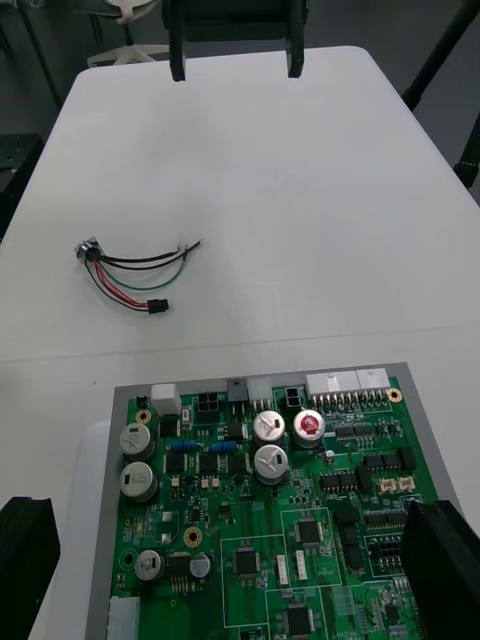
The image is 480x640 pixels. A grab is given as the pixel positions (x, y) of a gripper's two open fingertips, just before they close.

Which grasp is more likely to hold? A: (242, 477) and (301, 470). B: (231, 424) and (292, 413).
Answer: A

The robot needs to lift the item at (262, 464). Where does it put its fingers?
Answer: [[237, 468], [305, 469]]

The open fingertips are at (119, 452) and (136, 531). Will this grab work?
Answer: No

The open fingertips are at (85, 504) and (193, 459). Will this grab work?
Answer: Yes

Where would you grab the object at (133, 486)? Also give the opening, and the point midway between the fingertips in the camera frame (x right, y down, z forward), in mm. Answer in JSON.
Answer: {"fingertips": [[109, 482], [173, 485]], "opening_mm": 37, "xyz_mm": [-52, 91, 219]}

